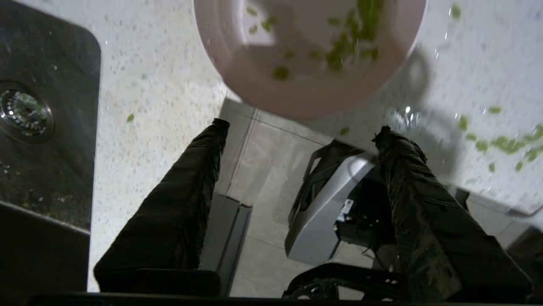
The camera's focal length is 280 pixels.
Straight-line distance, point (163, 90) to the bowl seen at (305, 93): 12.0 centimetres.
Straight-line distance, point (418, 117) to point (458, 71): 4.1 centimetres.
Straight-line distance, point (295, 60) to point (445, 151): 14.4 centimetres.
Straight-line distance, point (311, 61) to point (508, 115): 15.3 centimetres.
